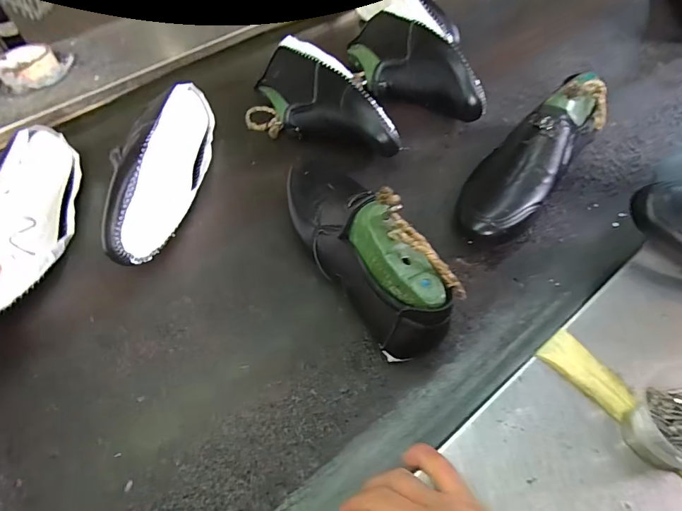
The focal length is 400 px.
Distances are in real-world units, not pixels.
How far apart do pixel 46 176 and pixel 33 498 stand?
14.32 inches

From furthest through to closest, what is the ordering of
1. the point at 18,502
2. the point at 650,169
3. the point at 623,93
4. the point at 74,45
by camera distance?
the point at 74,45 > the point at 623,93 > the point at 650,169 > the point at 18,502

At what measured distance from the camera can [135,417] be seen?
0.365 meters

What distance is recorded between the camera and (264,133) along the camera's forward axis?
1.974 ft

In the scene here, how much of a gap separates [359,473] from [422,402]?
0.079 m

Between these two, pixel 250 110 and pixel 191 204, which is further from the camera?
pixel 250 110

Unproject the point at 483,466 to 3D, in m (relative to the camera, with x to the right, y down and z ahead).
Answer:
(0.102, 0.151, 0.289)

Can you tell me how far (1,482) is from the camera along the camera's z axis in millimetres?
337

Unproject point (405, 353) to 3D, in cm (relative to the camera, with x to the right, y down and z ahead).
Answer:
(5.8, 8.8, 36.2)

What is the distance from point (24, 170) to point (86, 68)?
0.291 metres

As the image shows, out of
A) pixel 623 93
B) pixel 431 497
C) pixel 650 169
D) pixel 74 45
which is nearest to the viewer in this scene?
pixel 431 497

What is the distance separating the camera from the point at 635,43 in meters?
0.667

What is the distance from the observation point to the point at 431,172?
0.522 m

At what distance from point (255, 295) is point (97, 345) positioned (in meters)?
0.165

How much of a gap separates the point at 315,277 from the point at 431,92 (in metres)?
0.317

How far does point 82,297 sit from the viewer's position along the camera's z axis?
446mm

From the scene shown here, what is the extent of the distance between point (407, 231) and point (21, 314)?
412 mm

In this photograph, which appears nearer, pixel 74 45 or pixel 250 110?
pixel 250 110

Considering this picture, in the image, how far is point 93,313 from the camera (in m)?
0.432

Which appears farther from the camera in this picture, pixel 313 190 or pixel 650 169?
pixel 650 169

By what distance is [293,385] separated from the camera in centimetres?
37.0

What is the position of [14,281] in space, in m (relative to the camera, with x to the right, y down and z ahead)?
(-0.347, 0.027, 0.430)

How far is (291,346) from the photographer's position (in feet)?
1.289
